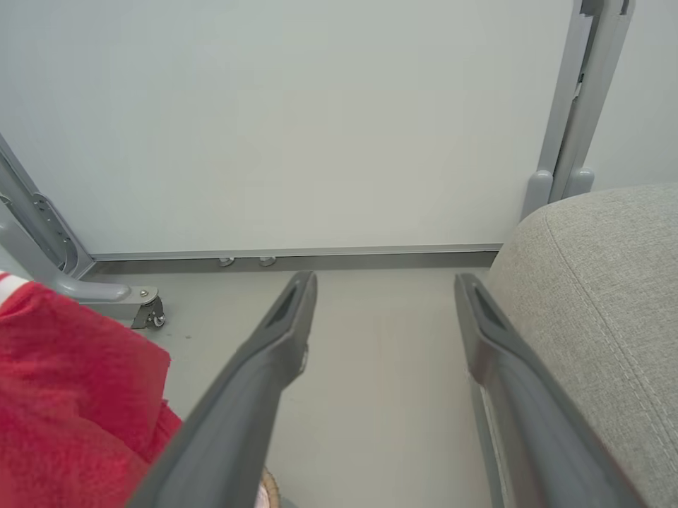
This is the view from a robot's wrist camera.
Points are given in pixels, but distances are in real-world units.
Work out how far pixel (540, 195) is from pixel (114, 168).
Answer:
~77.6 centimetres
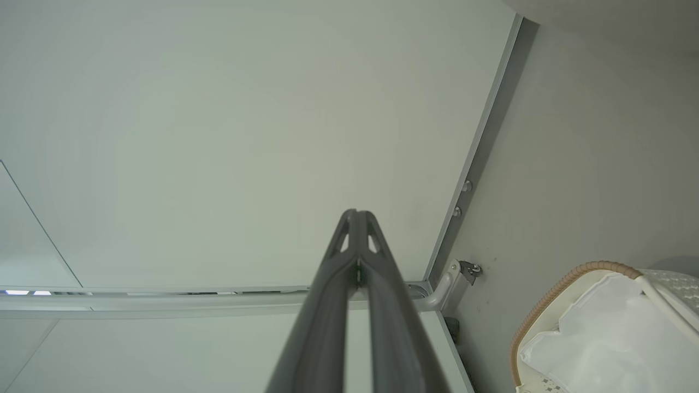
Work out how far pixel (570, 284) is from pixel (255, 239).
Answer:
~72.7 centimetres
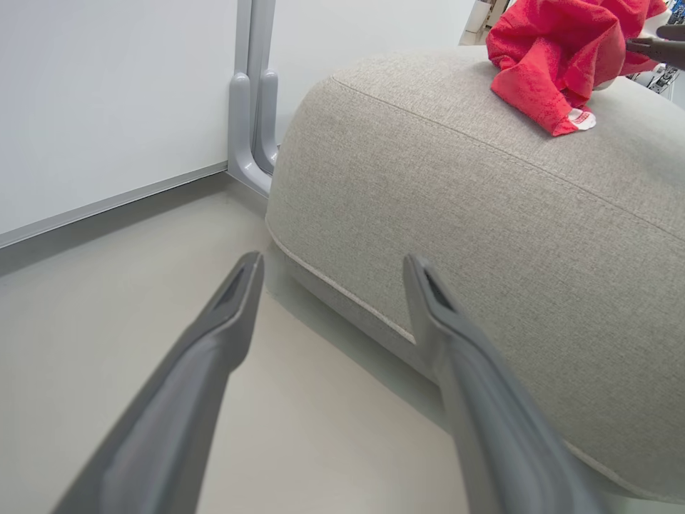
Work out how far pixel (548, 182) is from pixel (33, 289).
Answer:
~60.7 centimetres
